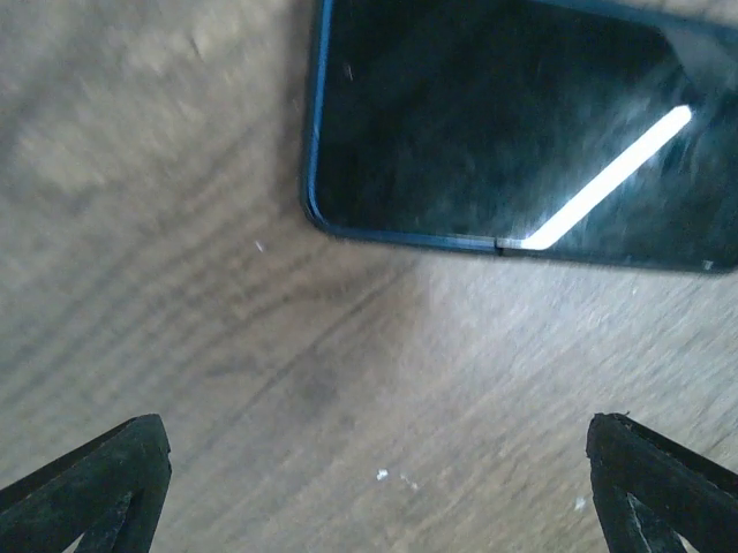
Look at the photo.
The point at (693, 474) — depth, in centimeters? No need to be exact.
It's 7 cm away.
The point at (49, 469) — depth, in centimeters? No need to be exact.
It's 7 cm away.
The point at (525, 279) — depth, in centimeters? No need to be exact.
It's 15 cm away.
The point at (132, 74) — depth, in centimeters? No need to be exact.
It's 12 cm away.
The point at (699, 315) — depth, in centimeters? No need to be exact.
It's 16 cm away.
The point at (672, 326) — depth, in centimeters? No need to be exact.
It's 16 cm away.
